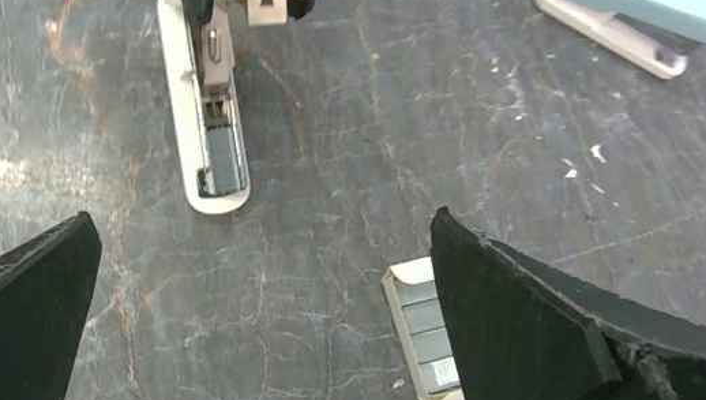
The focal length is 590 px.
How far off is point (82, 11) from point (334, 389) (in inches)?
8.50

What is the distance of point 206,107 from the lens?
0.773 feet

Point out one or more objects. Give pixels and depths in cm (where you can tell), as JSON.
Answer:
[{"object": "small clear staple box", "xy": [423, 339]}, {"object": "staples", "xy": [220, 141], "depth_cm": 24.2}, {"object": "teal stapler", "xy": [649, 2], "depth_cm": 35.0}, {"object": "marbled grey table", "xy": [649, 240], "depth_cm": 35.5}, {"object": "white stapler", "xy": [216, 195]}]

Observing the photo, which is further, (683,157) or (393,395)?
(683,157)

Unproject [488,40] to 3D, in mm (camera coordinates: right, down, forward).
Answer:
(79, -95, 358)

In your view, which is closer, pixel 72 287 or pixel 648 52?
pixel 72 287

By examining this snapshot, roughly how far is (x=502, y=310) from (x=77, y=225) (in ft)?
0.299

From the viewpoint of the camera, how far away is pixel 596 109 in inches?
14.62

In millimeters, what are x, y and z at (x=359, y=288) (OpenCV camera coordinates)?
(2, 41, 284)

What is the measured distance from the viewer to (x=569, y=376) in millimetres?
88

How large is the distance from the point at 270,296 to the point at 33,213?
0.110m

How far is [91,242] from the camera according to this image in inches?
5.43

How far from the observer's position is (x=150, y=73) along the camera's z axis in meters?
0.276

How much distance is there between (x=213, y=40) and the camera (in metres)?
0.222

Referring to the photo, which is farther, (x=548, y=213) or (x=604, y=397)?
(x=548, y=213)

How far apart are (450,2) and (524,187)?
0.388 ft

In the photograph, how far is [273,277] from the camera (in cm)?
27.0

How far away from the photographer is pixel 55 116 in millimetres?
253
